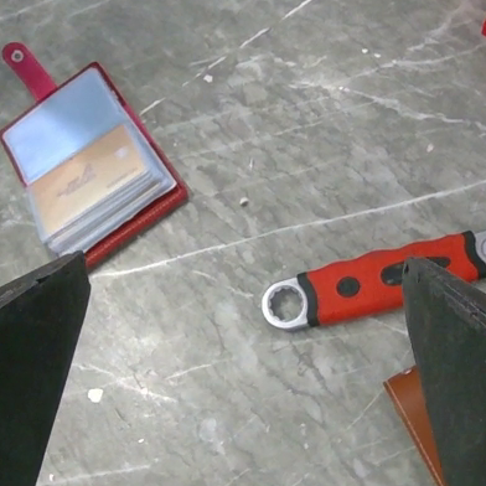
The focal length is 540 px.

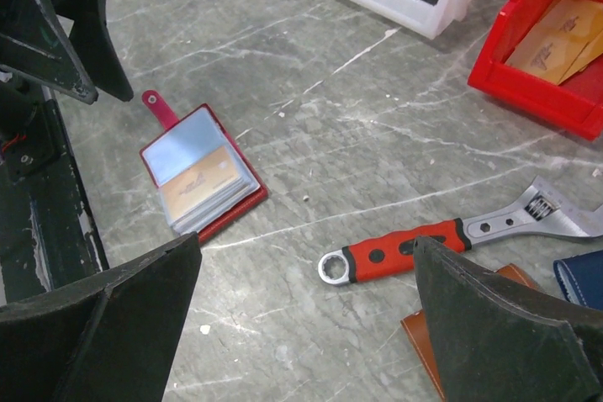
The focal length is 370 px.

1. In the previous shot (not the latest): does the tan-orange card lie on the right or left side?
Left
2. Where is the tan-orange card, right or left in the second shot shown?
Left
